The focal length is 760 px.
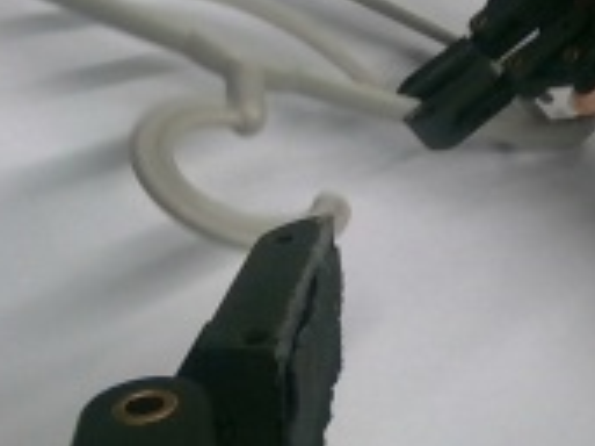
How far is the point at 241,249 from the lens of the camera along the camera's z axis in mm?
270

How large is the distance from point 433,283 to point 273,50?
124 mm

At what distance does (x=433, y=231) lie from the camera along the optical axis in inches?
12.45

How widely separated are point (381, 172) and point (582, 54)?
0.10m

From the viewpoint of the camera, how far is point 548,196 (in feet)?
1.19

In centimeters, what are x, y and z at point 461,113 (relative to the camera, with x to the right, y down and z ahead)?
(6.5, -4.3, 29.1)

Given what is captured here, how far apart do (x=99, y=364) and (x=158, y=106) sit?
4.02 inches

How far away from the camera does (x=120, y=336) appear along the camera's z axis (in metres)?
0.24

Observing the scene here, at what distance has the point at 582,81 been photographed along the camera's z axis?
264 mm

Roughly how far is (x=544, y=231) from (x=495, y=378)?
0.299ft

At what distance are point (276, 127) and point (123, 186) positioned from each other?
0.235 feet

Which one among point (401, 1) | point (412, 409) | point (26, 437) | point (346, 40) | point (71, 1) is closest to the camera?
point (26, 437)

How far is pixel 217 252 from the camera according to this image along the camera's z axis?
10.48 inches

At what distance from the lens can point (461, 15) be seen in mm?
418

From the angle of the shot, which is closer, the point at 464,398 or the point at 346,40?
the point at 464,398

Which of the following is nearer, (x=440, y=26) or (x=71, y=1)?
(x=71, y=1)

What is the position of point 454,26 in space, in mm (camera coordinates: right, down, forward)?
(87, -109, 410)

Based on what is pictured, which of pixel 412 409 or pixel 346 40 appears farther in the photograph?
pixel 346 40

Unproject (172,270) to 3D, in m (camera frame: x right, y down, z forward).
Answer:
(-0.039, 0.015, 0.257)

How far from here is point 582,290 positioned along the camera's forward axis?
33.5cm

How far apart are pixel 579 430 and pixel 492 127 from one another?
14.7 cm

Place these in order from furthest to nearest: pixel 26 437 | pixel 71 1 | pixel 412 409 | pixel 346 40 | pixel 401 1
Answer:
1. pixel 401 1
2. pixel 346 40
3. pixel 71 1
4. pixel 412 409
5. pixel 26 437

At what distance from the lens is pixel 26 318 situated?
9.07 inches
